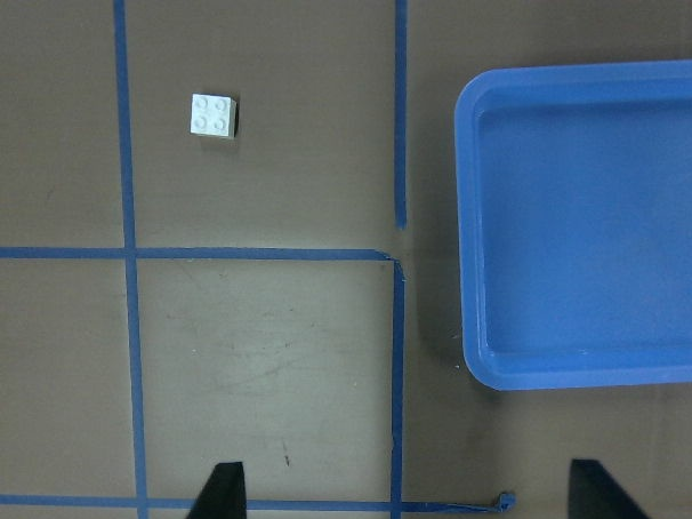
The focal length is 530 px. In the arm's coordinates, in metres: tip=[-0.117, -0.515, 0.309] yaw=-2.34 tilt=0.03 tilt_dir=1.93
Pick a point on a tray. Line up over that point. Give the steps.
Tray: at (595, 166)
Spot straight below the gripper: (386, 294)
Gap right in the image: about 0.182 m
Gap up in the image: about 0.112 m
Image right, in the arm's axes = (cos(yaw), sin(yaw)) = (cos(-2.34), sin(-2.34)) = (-0.696, -0.718)
Image up, in the arm's axes = (-sin(yaw), cos(yaw)) = (0.718, -0.696)
Move = gap right * image right + gap up * image up = 0.182 * (-0.696, -0.718) + 0.112 * (0.718, -0.696) = (-0.046, -0.209) m
New position = tip + move = (-0.117, -0.515) + (-0.046, -0.209) = (-0.163, -0.724) m
Length of the move = sqrt((-0.046)^2 + (-0.209)^2) = 0.214 m
Already lined up (within 0.02 m)? 0.214 >= 0.02, so no
